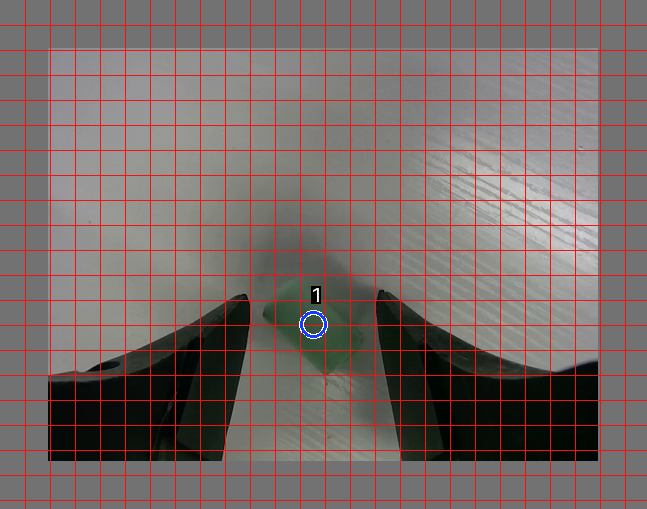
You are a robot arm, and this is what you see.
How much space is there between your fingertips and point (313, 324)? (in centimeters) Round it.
1 cm

